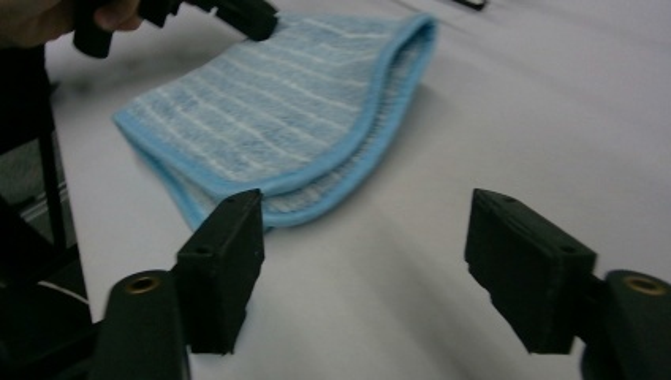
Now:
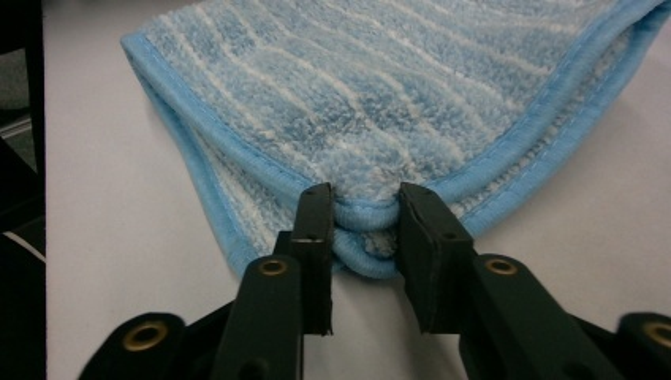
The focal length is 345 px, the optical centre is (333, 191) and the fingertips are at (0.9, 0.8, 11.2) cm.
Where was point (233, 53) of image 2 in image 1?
[183, 111]
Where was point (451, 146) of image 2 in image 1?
[322, 144]
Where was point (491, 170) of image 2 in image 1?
[348, 149]
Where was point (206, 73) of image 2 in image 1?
[166, 126]
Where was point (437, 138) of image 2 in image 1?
[313, 141]
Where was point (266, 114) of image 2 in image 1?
[204, 146]
